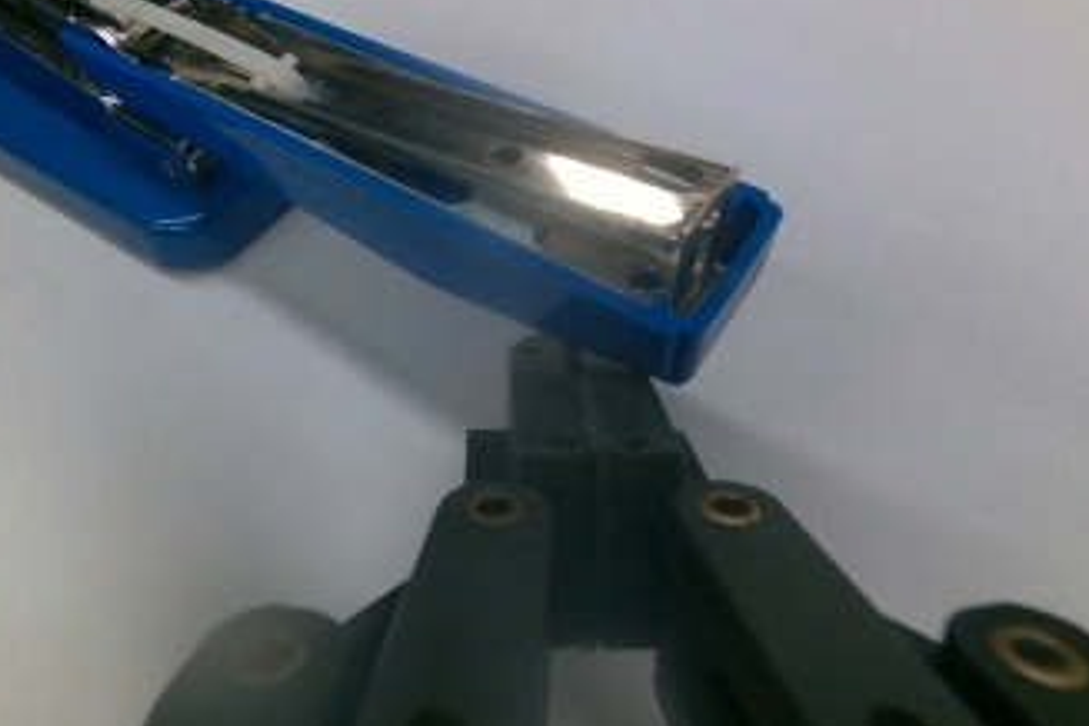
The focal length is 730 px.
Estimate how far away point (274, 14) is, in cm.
11.7
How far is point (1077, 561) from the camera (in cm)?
10.4
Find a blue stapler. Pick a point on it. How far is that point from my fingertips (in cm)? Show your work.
Where the fingertips would meet: pixel (559, 387), depth: about 11.2 cm
Blue stapler: pixel (191, 111), depth: about 11.0 cm
Forward = object depth - fingertip depth = 11.0 - 11.2 = -0.2 cm
Right of the fingertips: about -5.6 cm
Down from the fingertips: about -4.2 cm
Straight-line distance = sqrt(forward^2 + right^2 + down^2) = sqrt((-0.2)^2 + (-5.6)^2 + (-4.2)^2) = 7.0 cm
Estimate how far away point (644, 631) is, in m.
0.077
